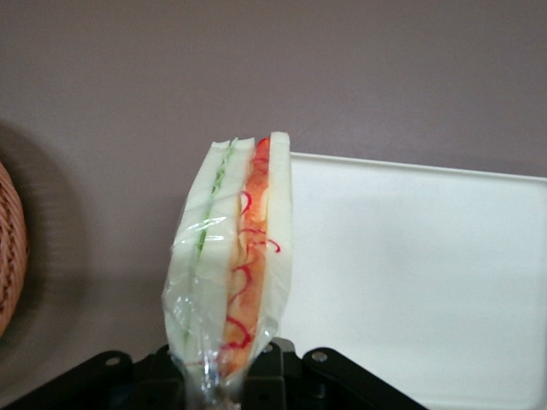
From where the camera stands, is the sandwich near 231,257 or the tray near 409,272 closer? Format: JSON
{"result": "sandwich"}
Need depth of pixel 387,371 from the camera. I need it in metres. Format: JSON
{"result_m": 0.360}
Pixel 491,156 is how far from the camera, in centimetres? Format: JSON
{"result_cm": 37.2}
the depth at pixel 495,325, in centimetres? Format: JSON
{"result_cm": 36.8}
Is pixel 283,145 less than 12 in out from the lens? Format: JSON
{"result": true}
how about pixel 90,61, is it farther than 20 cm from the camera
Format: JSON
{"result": true}
